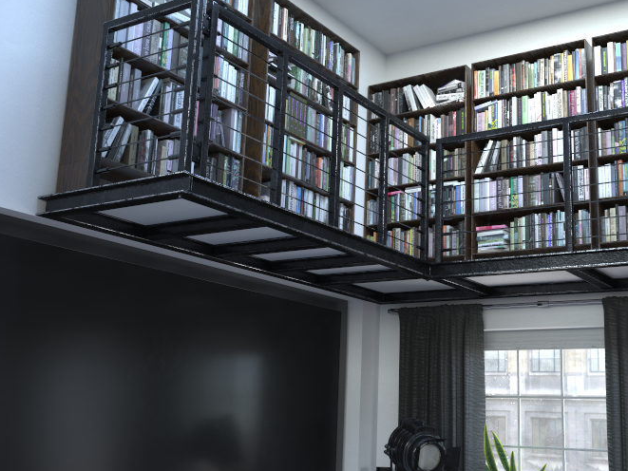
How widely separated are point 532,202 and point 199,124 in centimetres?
285

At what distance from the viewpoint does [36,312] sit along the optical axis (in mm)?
4144

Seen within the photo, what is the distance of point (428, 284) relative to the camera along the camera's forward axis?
6000 mm

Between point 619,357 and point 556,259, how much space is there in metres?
0.97

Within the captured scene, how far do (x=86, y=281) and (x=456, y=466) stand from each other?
8.17 feet

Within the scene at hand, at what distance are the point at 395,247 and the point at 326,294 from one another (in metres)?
0.64

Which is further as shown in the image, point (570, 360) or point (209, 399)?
point (570, 360)

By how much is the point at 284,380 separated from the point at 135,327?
1.38 m

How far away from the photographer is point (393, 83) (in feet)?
21.6

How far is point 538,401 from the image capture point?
5827mm

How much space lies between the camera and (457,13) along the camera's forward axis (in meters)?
6.24

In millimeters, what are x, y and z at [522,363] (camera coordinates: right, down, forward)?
(1485, 912, 5949)

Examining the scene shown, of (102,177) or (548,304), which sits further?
(548,304)

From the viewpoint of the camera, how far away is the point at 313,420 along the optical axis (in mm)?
5900

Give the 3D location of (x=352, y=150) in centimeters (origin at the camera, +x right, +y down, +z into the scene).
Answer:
(27, -60, 591)

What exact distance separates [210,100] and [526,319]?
10.2 feet

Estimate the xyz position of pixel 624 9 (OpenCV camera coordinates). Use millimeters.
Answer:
(2211, -1606, 5876)

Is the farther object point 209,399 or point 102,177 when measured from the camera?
point 209,399

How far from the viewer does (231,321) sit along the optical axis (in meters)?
5.29

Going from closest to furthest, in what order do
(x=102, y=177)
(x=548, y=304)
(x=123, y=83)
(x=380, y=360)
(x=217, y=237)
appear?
(x=123, y=83) → (x=102, y=177) → (x=217, y=237) → (x=548, y=304) → (x=380, y=360)

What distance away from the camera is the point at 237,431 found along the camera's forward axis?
5.24 metres

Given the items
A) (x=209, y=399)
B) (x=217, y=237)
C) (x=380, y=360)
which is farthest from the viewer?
(x=380, y=360)

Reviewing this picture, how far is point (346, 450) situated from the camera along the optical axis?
6.19 m
